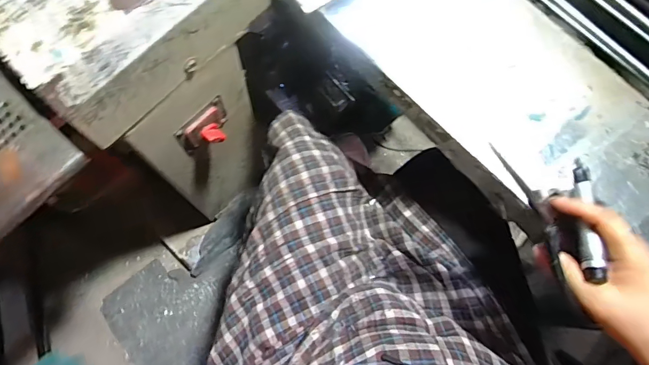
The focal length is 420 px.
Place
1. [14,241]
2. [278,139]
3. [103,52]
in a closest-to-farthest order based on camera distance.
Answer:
1. [103,52]
2. [278,139]
3. [14,241]

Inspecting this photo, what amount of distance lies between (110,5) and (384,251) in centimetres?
45.4

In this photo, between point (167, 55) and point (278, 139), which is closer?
point (167, 55)

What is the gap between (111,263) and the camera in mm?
1117

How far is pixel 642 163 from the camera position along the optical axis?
0.50 metres

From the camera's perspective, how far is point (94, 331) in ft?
3.42

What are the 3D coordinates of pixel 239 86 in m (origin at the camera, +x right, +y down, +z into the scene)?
(-0.141, -0.159, 0.686)

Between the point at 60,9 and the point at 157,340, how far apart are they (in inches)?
33.92

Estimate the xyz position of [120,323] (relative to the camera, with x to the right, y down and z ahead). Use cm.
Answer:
(-51.9, 35.7, 105.7)

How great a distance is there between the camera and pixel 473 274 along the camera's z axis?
54.8 cm

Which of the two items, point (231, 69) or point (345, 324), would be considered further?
point (231, 69)

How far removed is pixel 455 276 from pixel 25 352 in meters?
1.04

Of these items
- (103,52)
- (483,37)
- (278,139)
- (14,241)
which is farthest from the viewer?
(14,241)

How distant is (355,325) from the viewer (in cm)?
50.2

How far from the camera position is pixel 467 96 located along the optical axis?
62.8cm

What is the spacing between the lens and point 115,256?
1127 mm

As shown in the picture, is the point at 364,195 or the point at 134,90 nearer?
the point at 134,90

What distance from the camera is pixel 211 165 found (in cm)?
81.2

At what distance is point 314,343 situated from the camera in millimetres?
484

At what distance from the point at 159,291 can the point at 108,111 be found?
0.75m

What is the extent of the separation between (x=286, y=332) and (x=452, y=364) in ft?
0.63

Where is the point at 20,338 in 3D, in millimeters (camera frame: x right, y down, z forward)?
(-739, 379, 1001)

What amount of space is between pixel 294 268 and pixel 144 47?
31.6 cm
